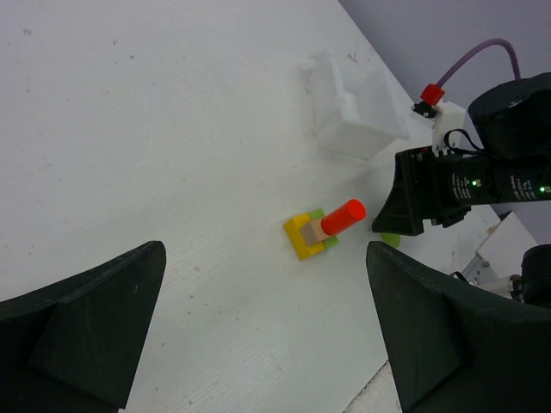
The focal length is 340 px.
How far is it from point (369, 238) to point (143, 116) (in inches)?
13.27

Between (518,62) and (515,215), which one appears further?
(515,215)

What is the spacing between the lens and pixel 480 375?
0.220 feet

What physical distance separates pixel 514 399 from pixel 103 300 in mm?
103

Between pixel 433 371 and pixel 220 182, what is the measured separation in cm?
34.3

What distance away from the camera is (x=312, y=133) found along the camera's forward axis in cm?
51.9

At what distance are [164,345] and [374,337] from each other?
10.26 inches

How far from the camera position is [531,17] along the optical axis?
1.891ft

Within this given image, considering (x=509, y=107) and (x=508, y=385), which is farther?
(x=509, y=107)

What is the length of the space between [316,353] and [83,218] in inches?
10.93

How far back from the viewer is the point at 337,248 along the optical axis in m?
0.44

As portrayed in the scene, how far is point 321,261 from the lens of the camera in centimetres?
42.2

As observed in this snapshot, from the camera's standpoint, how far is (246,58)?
20.57 inches

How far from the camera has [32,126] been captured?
329 millimetres

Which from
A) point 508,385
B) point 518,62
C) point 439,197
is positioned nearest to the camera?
point 508,385

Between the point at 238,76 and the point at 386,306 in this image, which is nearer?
the point at 386,306

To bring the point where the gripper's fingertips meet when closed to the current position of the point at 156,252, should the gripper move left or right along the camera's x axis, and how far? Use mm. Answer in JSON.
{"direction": "left", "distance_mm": 44}

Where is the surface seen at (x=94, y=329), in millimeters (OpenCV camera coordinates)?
(-52, 34, 93)

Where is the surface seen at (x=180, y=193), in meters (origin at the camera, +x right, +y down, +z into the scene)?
(-0.112, -0.018, 0.372)

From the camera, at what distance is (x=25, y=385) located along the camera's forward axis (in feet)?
0.23

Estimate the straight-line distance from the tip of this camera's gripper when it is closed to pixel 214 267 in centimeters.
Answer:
21.8

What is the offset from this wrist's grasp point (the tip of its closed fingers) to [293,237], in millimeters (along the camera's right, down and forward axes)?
(23, 9, 260)

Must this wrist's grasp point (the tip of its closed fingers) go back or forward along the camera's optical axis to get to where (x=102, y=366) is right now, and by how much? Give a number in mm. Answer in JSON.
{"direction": "back", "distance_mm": 51}

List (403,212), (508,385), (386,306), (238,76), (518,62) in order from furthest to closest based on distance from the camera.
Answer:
(518,62), (238,76), (403,212), (386,306), (508,385)

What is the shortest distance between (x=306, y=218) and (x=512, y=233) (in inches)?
19.36

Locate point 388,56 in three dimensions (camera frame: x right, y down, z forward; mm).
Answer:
(245, -348, 757)

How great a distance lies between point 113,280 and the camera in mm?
104
